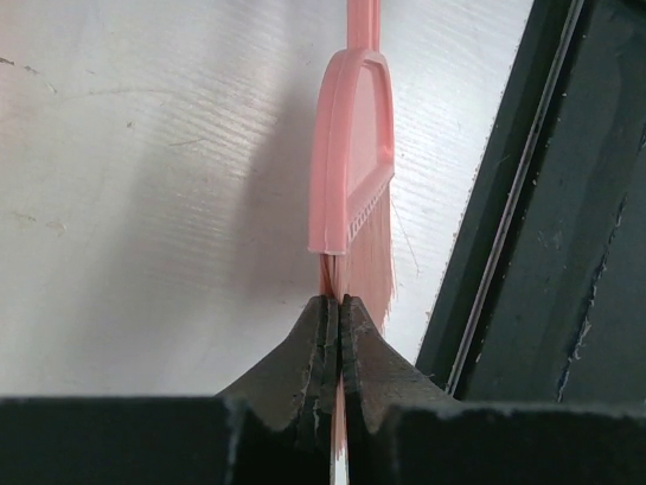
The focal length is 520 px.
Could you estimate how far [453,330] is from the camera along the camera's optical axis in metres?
0.288

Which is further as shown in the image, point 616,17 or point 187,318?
point 616,17

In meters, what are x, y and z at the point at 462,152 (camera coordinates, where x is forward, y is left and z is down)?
(0.275, -0.076, -0.049)

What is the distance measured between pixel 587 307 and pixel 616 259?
35 millimetres

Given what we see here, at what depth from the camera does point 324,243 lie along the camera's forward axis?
0.433ft

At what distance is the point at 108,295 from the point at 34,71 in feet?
0.334

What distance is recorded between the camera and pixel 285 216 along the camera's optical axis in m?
0.255

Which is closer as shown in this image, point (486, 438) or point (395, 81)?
point (486, 438)

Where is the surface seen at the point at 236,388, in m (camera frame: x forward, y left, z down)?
(0.086, 0.014, 0.024)

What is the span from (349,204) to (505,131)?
17.9cm

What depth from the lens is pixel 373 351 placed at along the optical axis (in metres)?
0.100

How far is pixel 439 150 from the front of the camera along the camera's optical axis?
272mm

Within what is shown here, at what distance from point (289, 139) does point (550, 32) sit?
163 millimetres

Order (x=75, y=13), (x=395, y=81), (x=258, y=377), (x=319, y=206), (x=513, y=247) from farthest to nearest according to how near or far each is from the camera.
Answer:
(x=513, y=247)
(x=395, y=81)
(x=75, y=13)
(x=319, y=206)
(x=258, y=377)

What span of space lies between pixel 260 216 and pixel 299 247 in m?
0.025

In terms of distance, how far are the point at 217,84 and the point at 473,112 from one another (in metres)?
0.134

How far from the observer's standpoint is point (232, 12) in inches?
9.51

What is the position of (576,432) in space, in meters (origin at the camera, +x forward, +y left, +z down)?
(0.032, -0.016, 0.012)

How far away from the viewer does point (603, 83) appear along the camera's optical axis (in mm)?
294

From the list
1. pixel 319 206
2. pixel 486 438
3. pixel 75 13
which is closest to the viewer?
pixel 486 438

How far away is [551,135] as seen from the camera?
29.0cm

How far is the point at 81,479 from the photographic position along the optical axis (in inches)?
1.24

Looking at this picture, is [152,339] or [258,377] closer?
[258,377]
